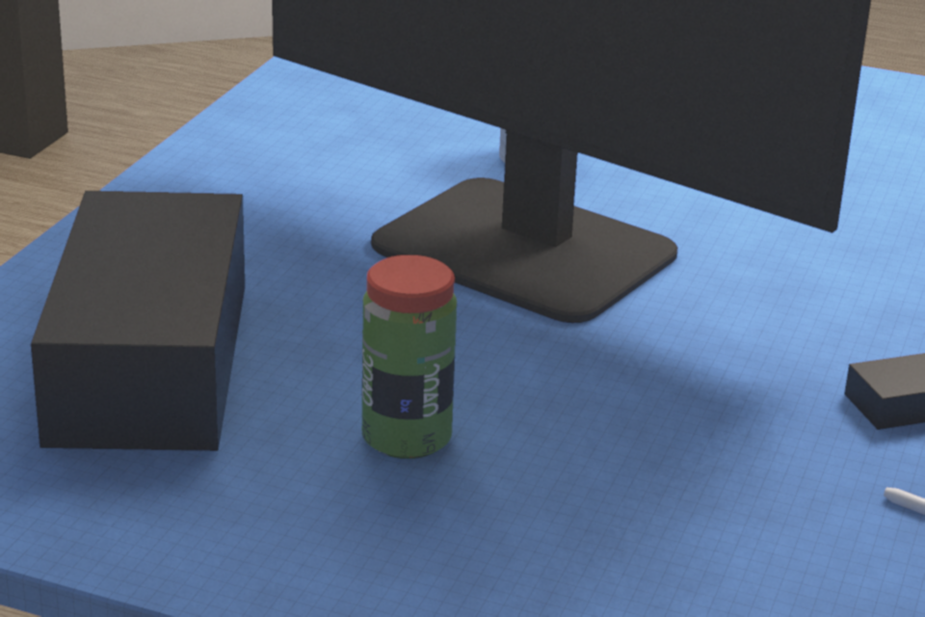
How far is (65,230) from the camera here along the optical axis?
1.577 metres

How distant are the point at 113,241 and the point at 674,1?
0.451 metres

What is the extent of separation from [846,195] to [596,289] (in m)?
0.320

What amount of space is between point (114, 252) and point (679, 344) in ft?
1.424

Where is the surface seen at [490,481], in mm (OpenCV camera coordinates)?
(19, 117, 1274)

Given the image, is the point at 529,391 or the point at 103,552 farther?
the point at 529,391

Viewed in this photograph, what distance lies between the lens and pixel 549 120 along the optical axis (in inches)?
59.06

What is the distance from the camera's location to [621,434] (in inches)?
52.43

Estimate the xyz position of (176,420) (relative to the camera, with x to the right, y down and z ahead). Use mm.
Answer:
(-195, 77, 1281)

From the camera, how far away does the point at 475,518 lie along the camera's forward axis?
1.236m

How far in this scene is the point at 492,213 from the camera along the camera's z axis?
5.288 feet

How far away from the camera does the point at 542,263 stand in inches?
60.39

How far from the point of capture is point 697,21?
138.4 centimetres

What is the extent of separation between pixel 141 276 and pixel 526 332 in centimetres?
30.6

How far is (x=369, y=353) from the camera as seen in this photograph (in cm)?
126.3

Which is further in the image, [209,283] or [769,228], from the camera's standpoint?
[769,228]

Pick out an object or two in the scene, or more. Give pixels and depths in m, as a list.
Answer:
- box (142,323): 1.277 m
